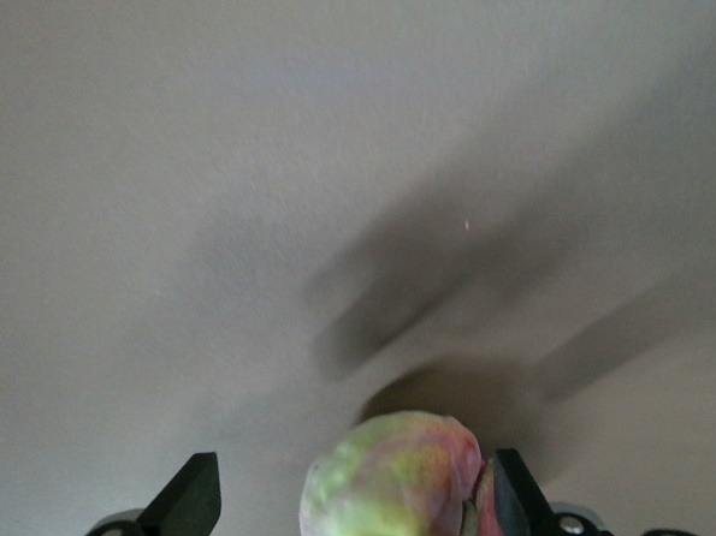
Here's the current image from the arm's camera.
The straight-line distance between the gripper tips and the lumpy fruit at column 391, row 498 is 3 cm.
